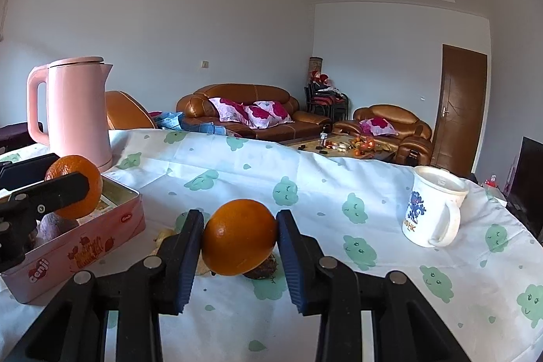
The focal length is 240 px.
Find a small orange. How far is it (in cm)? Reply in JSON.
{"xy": [240, 233], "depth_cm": 10.3}
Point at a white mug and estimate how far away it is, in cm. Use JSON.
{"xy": [431, 223], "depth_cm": 23.7}
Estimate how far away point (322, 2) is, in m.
3.965
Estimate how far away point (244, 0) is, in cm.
304.0
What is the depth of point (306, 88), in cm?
423.3
